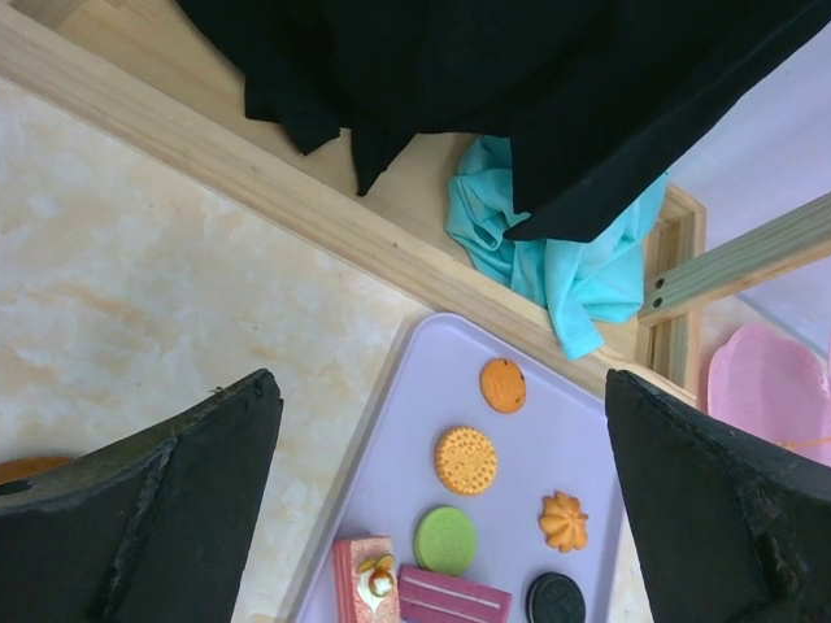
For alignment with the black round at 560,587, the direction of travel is right.
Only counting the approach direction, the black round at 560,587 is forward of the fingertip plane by 2.5 centimeters.
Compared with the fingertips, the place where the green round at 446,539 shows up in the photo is lower.
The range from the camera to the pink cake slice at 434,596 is 33.8 centimeters.
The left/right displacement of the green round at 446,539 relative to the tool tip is 0.3 centimeters to the right.
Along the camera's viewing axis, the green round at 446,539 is 37.6 centimeters out.
